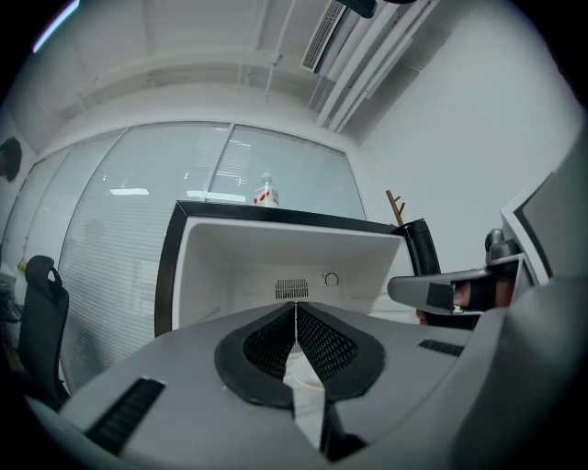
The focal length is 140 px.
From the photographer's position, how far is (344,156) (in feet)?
3.976

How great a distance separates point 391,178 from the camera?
1015mm

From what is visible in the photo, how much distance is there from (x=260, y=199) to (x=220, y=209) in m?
0.197

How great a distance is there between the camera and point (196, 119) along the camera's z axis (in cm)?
81.4

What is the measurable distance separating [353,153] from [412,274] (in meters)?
1.453

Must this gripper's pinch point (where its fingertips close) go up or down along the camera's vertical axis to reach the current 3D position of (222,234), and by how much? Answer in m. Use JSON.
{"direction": "up", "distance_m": 0.053}

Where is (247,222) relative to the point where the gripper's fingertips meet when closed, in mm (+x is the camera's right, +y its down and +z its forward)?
(-63, -67, 47)

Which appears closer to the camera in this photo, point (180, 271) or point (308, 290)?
point (180, 271)

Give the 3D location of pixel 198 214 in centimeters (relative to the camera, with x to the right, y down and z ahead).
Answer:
(-11.1, -2.3, 14.1)

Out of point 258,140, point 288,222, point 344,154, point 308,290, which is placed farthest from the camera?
point 344,154

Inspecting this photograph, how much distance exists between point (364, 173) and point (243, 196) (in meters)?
1.123

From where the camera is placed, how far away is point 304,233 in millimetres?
183

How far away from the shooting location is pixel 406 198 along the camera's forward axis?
0.891 meters

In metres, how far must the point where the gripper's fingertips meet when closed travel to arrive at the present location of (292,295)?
0.247

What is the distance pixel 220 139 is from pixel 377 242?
45.34 inches

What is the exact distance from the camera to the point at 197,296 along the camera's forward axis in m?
0.146

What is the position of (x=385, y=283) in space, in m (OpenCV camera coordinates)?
(0.200, 0.108, 0.265)

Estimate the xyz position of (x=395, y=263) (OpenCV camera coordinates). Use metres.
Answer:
(0.210, 0.062, 0.249)

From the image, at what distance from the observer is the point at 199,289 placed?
154mm

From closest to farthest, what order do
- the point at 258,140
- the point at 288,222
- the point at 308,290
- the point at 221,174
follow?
the point at 288,222 → the point at 308,290 → the point at 221,174 → the point at 258,140

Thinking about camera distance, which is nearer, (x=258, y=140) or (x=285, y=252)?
(x=285, y=252)

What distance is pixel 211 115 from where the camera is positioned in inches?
35.03

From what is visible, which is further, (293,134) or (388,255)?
(293,134)

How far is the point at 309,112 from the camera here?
1.368 meters

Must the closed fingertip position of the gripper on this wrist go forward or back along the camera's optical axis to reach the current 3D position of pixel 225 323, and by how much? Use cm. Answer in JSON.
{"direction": "back", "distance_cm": 3.9}

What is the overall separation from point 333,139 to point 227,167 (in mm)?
1121

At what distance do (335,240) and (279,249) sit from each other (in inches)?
3.69
